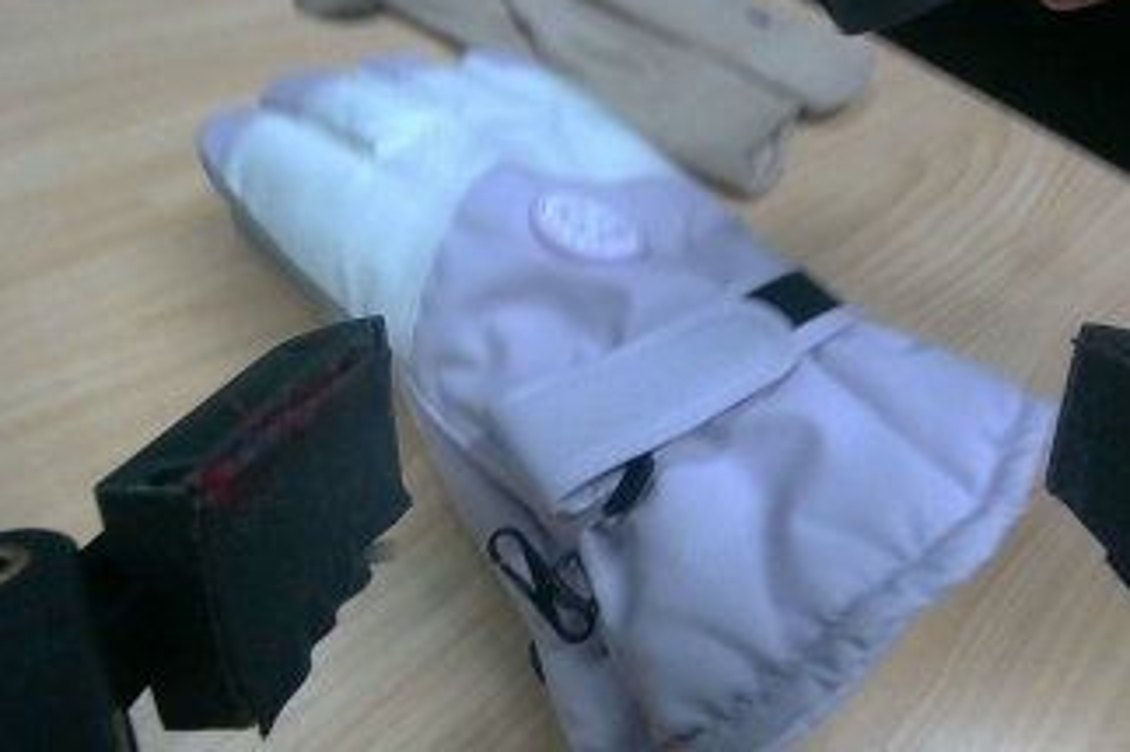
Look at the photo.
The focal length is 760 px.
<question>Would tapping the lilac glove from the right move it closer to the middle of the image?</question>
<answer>yes</answer>
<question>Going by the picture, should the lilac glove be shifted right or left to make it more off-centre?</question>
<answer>right</answer>
